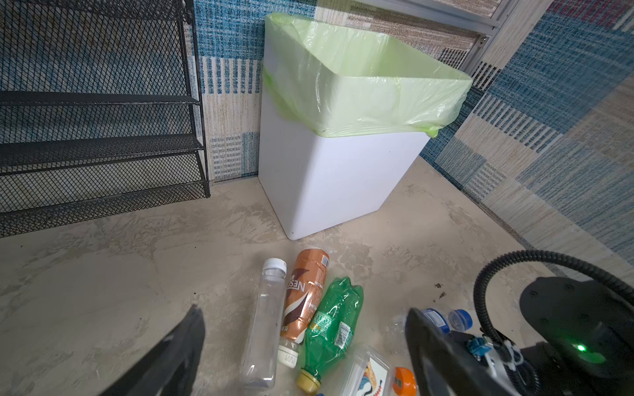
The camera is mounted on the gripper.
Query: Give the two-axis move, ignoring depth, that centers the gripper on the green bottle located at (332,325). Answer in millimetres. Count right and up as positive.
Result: [+46, -238]
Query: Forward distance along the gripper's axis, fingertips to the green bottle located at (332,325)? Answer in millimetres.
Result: 156
